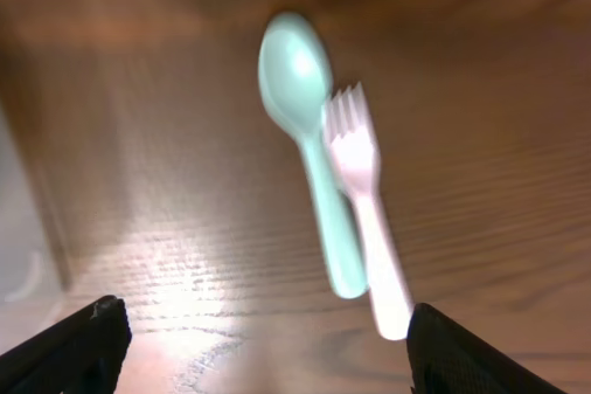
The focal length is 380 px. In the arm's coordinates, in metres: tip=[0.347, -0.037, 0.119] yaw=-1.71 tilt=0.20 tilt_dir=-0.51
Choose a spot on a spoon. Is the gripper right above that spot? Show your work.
Spoon: at (293, 63)
Where the gripper would land: (248, 199)
Gap right in the picture ≈ 0.023 m
Gap up in the picture ≈ 0.074 m
Picture right, in the arm's axes = (cos(yaw), sin(yaw)) = (cos(-1.71), sin(-1.71)) = (-0.139, -0.990)
Picture up, in the arm's axes = (-sin(yaw), cos(yaw)) = (0.990, -0.139)
Move = gap right * picture right + gap up * picture up = 0.023 * (-0.139, -0.990) + 0.074 * (0.990, -0.139) = (0.070, -0.033) m
New position = tip + move = (0.347, -0.037) + (0.070, -0.033) = (0.417, -0.070) m
Length of the move = sqrt(0.070^2 + (-0.033)^2) = 0.077 m
Lined up (within 0.02 m)? 0.077 >= 0.02, so no
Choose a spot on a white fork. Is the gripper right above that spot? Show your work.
White fork: at (350, 142)
Where the gripper would land: (248, 199)
Gap right in the picture ≈ 0.057 m
Gap up in the picture ≈ 0.033 m
Picture right, in the arm's axes = (cos(yaw), sin(yaw)) = (cos(-1.71), sin(-1.71)) = (-0.139, -0.990)
Picture up, in the arm's axes = (-sin(yaw), cos(yaw)) = (0.990, -0.139)
Move = gap right * picture right + gap up * picture up = 0.057 * (-0.139, -0.990) + 0.033 * (0.990, -0.139) = (0.025, -0.061) m
New position = tip + move = (0.347, -0.037) + (0.025, -0.061) = (0.372, -0.098) m
Length of the move = sqrt(0.025^2 + (-0.061)^2) = 0.066 m
Lined up (within 0.02 m)? 0.066 >= 0.02, so no
